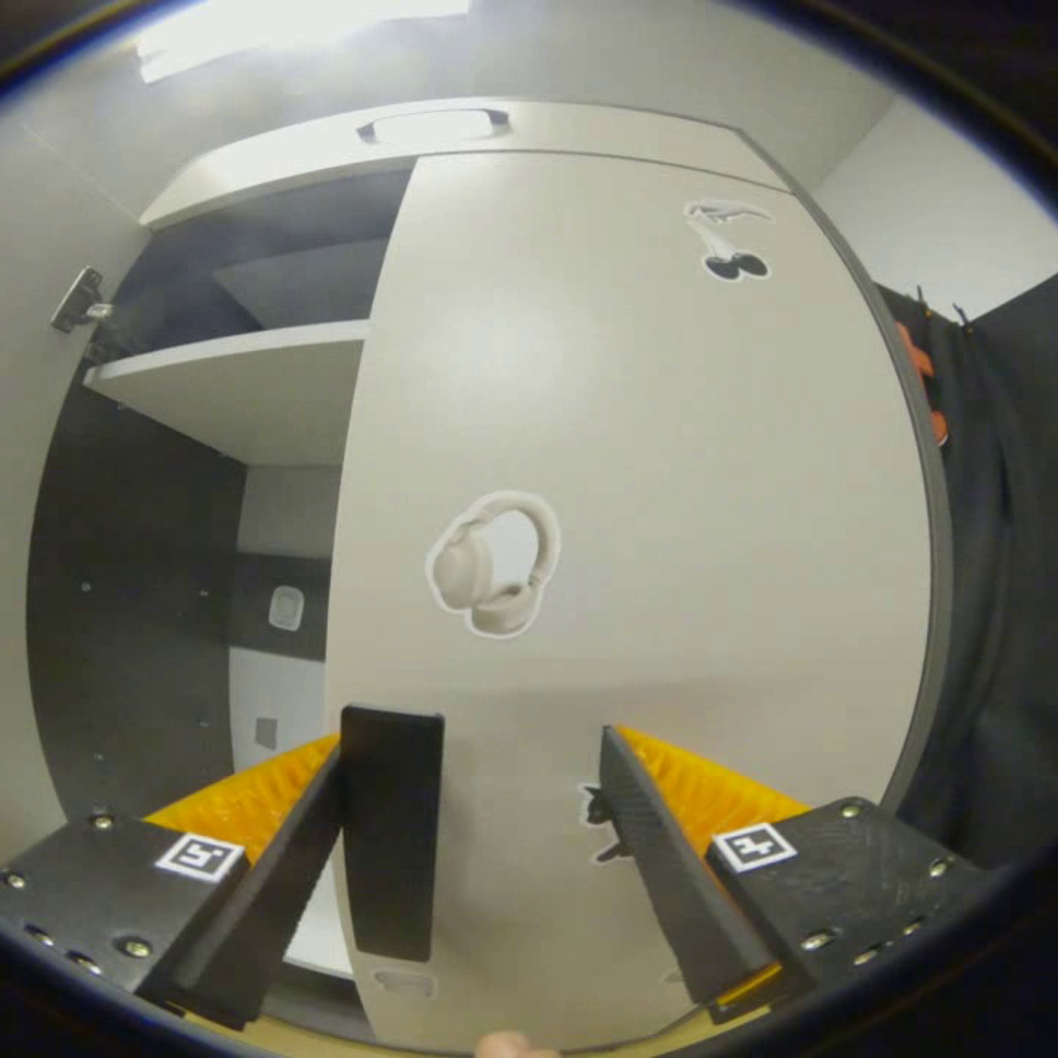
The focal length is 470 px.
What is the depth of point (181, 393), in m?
0.289
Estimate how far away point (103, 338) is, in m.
0.245
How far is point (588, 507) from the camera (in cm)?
16.1
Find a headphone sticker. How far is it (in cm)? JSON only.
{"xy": [479, 589], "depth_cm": 15.9}
